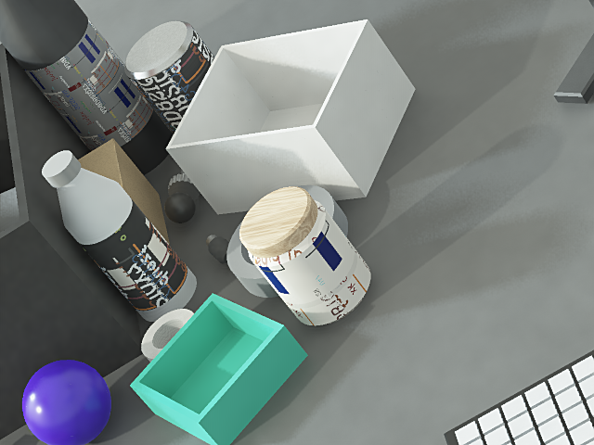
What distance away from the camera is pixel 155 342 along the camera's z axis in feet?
5.824

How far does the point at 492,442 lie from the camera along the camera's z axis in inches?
58.13

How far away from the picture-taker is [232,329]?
1751 millimetres

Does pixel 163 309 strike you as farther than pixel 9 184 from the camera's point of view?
No

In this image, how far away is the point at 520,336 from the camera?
156.3 centimetres

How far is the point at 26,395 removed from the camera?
5.661 feet

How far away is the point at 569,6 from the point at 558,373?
17.34 inches

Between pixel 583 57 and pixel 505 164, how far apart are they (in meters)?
0.113

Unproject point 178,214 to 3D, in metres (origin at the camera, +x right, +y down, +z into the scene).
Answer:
(-0.105, -0.007, 1.887)

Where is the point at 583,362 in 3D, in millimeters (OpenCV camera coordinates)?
(200, 98, 1484)

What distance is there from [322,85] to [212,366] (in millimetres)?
305

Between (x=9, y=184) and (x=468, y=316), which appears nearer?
(x=468, y=316)

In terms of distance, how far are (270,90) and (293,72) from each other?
0.040 metres

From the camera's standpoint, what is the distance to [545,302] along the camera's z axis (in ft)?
5.166

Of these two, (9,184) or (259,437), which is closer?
(259,437)

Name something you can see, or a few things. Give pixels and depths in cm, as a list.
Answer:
- tray (219, 371): 172.1 cm
- ball (179, 208): 188.5 cm

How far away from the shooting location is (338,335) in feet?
5.504

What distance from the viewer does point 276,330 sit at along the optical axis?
1.660 metres
